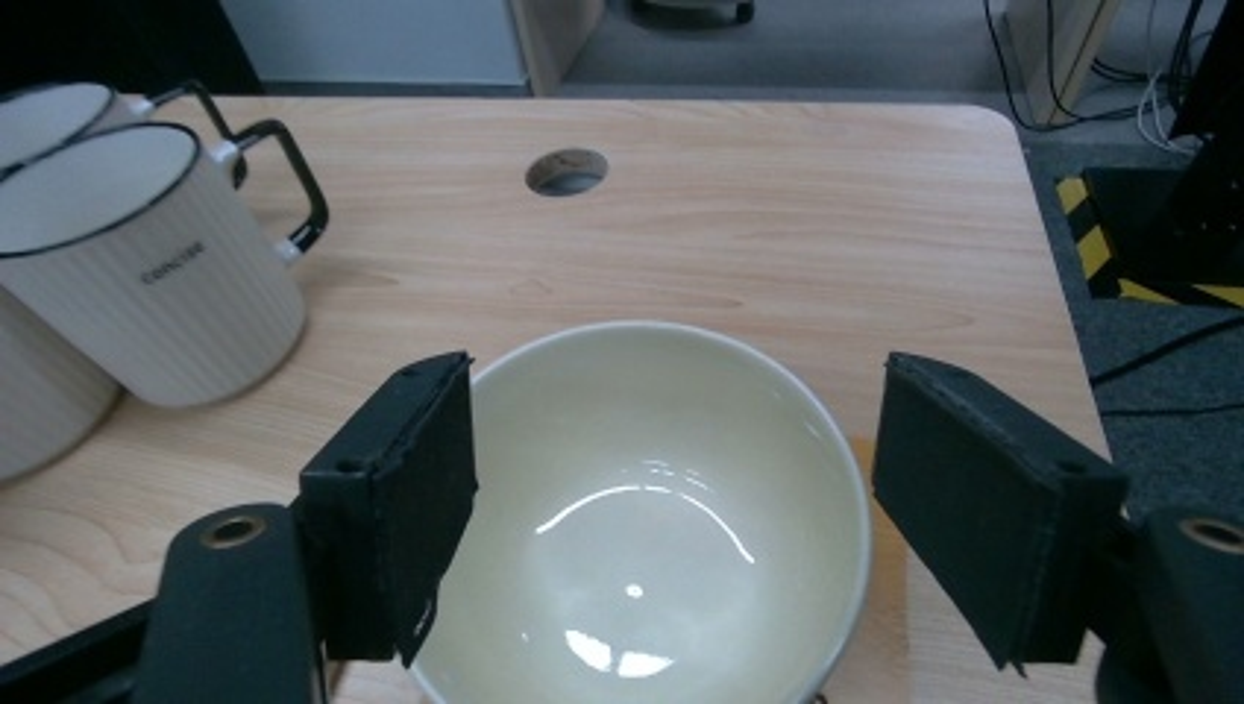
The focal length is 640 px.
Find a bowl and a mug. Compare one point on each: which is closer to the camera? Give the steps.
Bowl: pixel (658, 576), depth ≈ 20.6 cm
Mug: pixel (145, 265), depth ≈ 23.2 cm
Depths: 20.6 < 23.2
Closer to the camera: bowl
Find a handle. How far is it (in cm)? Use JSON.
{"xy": [271, 127], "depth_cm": 28.8}
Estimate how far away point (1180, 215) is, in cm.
107.2
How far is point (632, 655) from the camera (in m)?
0.193
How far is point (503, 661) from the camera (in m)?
0.176
